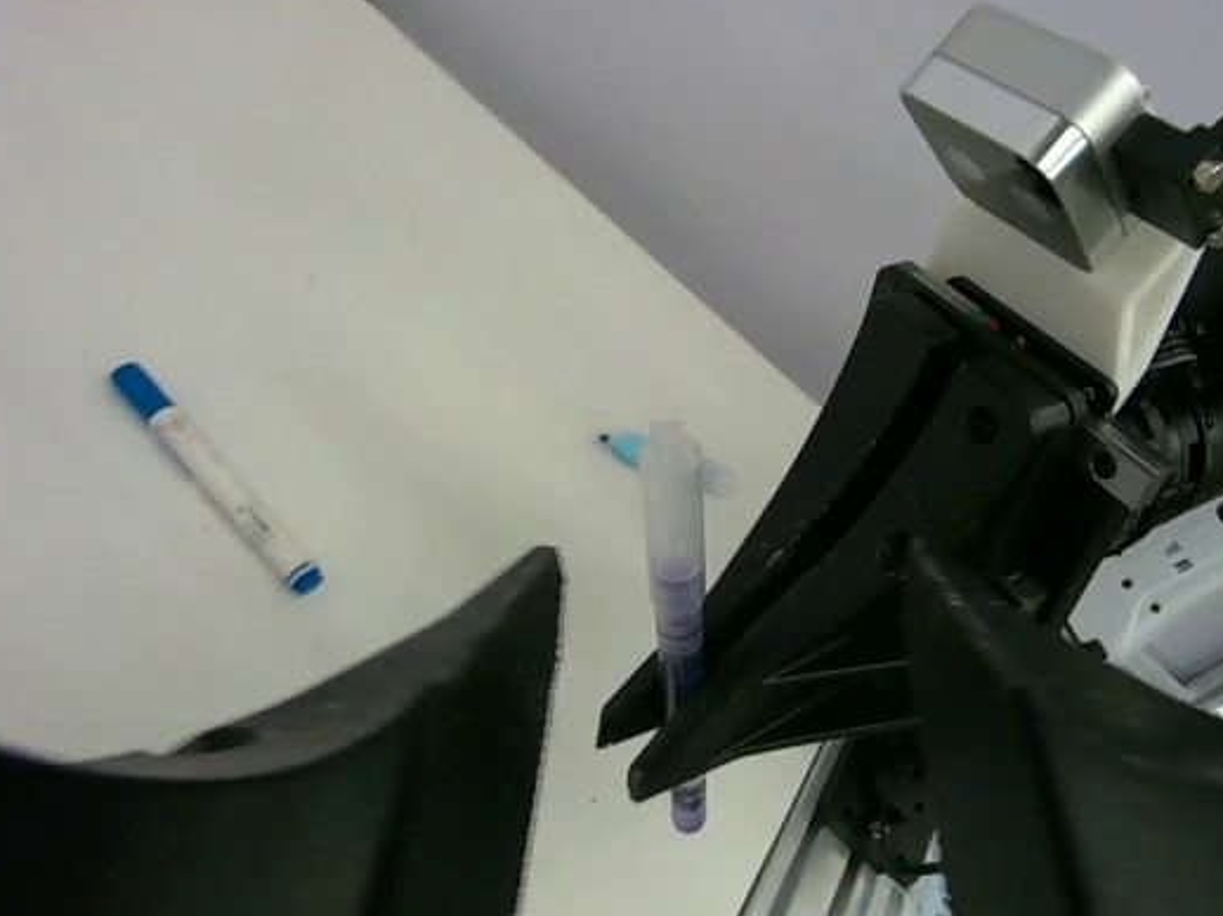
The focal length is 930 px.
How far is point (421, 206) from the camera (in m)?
0.670
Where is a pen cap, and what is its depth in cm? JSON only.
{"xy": [685, 492], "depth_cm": 16.7}
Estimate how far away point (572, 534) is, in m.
0.553
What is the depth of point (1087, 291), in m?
0.189
